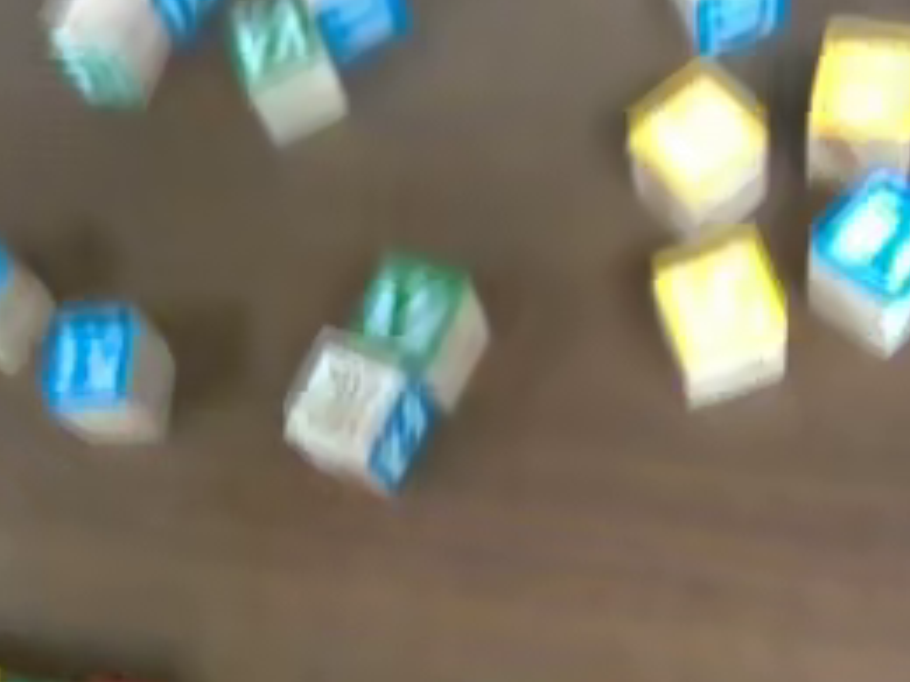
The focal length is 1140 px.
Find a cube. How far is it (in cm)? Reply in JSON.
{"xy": [719, 299], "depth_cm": 32.3}
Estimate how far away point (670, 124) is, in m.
0.35
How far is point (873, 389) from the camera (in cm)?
33.2
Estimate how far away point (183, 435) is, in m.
0.39
